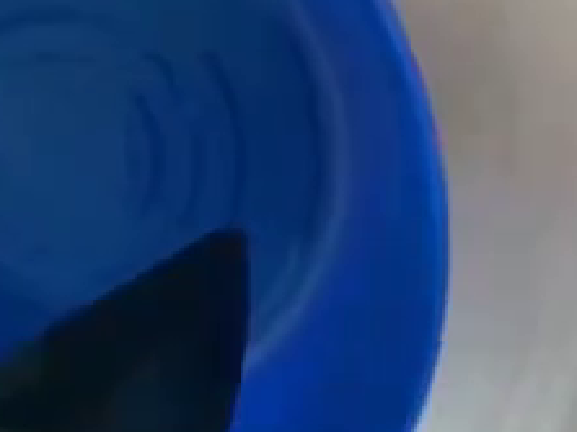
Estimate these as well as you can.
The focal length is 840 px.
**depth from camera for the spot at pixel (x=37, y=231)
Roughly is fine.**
7 inches

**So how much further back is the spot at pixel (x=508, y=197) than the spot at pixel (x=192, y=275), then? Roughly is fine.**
3 inches

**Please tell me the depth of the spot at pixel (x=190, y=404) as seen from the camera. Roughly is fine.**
3 inches

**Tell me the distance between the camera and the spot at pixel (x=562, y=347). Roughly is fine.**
6 inches

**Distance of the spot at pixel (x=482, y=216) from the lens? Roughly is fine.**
6 inches

